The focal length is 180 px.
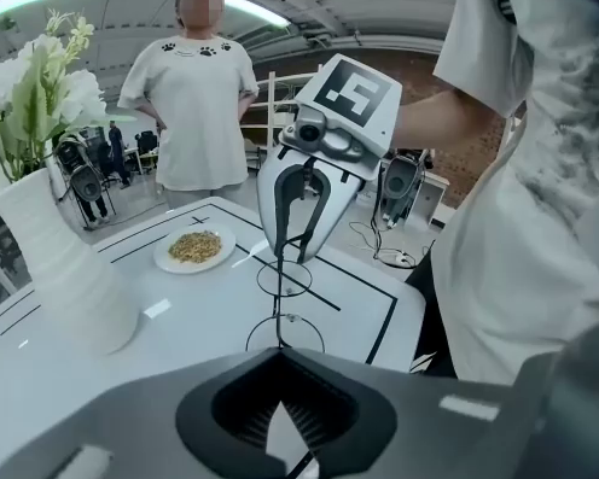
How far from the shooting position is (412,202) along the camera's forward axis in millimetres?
2624

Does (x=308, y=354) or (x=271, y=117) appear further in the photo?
(x=271, y=117)

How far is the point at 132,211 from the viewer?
2.094m

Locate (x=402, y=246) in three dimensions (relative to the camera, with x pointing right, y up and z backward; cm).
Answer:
(119.8, -6.6, -199.3)

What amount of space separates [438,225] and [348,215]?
158.6 centimetres

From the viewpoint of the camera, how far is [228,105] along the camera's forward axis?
1.948ft

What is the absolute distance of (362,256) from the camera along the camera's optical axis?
1.757 metres

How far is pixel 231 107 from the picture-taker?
1.997 feet

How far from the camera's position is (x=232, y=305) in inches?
8.83

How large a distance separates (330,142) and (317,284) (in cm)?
19.9

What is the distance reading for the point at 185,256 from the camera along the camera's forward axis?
27.8 cm

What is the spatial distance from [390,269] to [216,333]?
1.715m

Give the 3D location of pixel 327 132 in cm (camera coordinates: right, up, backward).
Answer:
(2.8, 10.1, -16.0)

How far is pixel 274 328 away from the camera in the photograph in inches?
8.08

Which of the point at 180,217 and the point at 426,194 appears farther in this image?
the point at 426,194

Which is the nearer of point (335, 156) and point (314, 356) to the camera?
point (314, 356)

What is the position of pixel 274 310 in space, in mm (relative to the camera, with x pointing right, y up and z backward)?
(-32, -95, -228)

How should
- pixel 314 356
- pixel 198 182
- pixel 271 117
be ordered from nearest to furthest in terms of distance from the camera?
1. pixel 314 356
2. pixel 198 182
3. pixel 271 117

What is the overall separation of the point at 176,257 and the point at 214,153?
0.512m

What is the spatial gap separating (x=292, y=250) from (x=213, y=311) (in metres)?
0.184

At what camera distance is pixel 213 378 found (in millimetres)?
56

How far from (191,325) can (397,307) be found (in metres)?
0.298

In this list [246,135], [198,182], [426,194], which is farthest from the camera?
[246,135]
